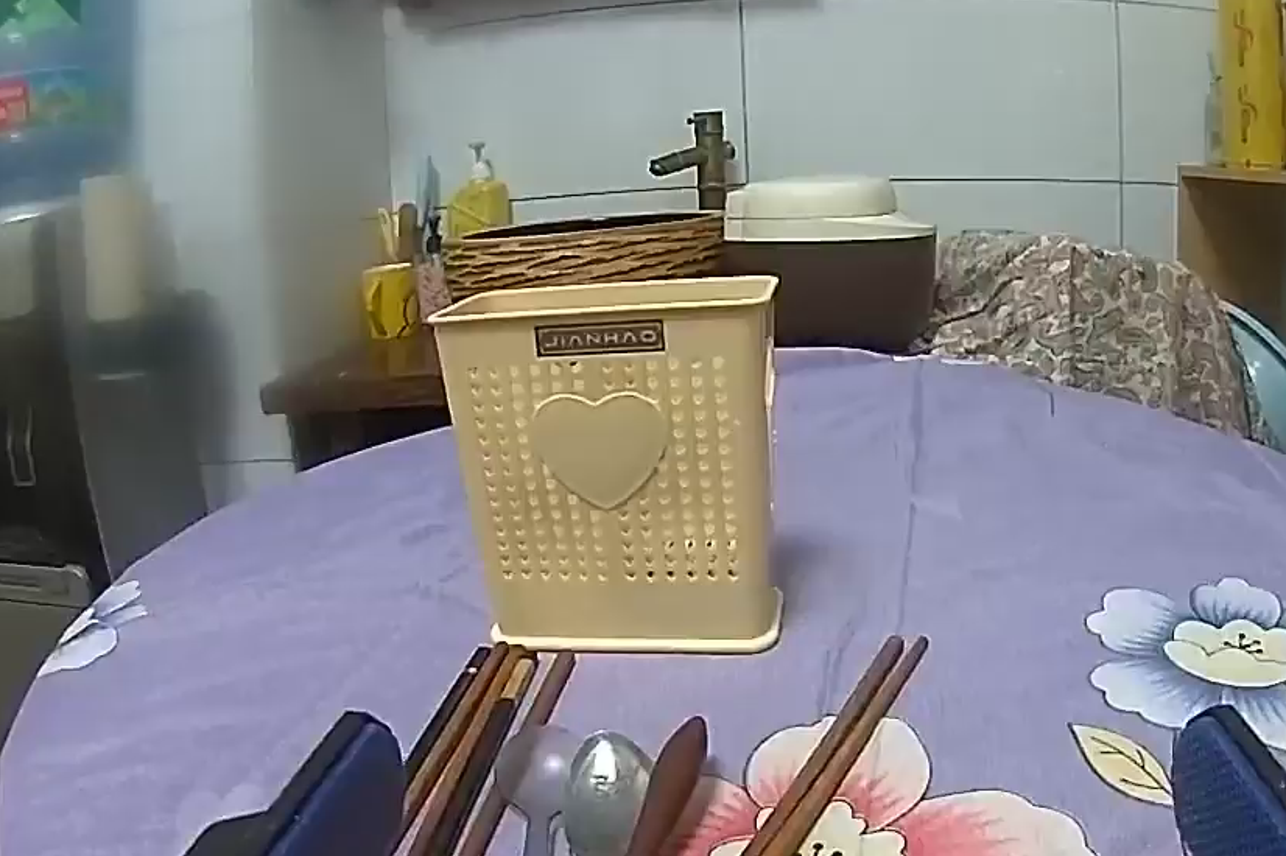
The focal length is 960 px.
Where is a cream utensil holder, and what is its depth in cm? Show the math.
Position in the image: (614, 413)
Endpoints: (462, 468), (772, 463)
Size in pixels = √((772 − 462)² + (468 − 463)²) = 310 px
True size ≈ 13.3 cm
Depth = focal length × true size / size in pixels = 960 × 13.3 / 310 = 41.2 cm
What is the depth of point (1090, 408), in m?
0.724
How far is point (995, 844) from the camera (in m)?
0.282
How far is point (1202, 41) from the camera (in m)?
1.346
